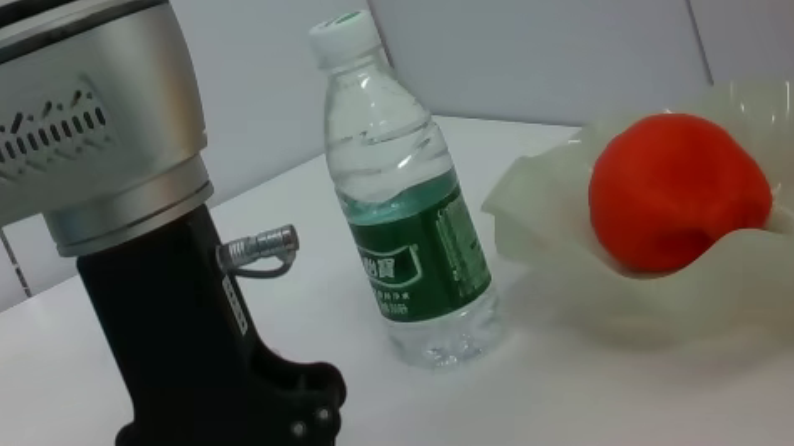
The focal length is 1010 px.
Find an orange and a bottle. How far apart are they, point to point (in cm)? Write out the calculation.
Orange: at (677, 189), depth ≈ 49.1 cm
Bottle: at (410, 214), depth ≈ 47.8 cm
Gap across the image ≈ 13.0 cm
Depth gap = 49.1 − 47.8 = 1.3 cm
Straight-line distance = √(gap across the image² + depth gap²) = √(13.0² + 1.3²) = 13.1 cm
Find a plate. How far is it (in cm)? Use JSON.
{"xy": [545, 194], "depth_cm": 55.6}
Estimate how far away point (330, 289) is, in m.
0.650
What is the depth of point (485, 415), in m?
0.448
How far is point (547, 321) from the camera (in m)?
0.509
